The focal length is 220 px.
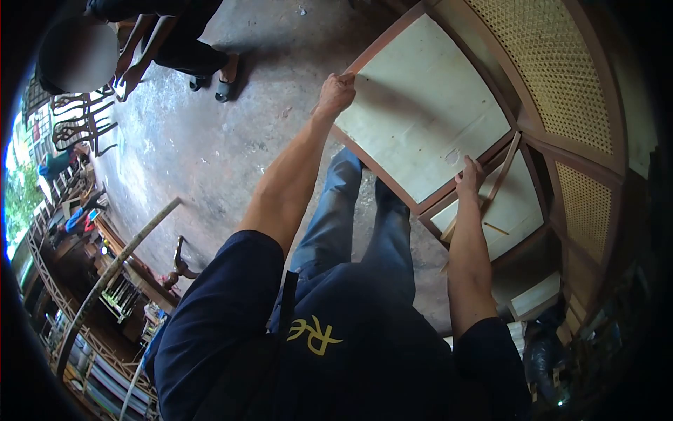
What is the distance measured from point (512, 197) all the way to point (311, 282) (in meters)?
0.720

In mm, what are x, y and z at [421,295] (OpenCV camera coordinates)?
(734, 776, 1580)

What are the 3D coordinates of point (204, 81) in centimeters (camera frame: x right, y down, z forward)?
(-75.4, -70.6, 95.4)

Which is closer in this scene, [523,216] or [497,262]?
[523,216]

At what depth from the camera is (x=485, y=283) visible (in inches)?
11.24

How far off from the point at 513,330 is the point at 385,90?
1798 millimetres

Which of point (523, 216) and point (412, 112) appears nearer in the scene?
point (412, 112)

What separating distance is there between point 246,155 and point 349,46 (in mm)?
835

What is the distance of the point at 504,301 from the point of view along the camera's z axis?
2.912ft

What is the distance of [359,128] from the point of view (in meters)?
0.564

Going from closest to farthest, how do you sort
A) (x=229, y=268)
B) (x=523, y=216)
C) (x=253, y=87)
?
(x=229, y=268), (x=523, y=216), (x=253, y=87)

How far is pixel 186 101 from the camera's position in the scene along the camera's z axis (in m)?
1.070

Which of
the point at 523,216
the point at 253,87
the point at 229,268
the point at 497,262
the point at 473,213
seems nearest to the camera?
the point at 229,268

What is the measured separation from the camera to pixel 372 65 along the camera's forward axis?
0.460 metres

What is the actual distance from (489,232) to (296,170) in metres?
0.732

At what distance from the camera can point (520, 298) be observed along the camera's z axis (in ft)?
2.836

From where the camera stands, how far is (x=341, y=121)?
56.1cm

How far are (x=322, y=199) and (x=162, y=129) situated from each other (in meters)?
1.507

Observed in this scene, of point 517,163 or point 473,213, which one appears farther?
point 517,163

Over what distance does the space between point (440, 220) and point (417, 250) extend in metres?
0.714

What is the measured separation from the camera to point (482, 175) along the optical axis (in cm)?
46.8

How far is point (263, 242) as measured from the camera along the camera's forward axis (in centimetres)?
23.5

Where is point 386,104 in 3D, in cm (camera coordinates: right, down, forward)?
(13.7, -25.4, 51.0)
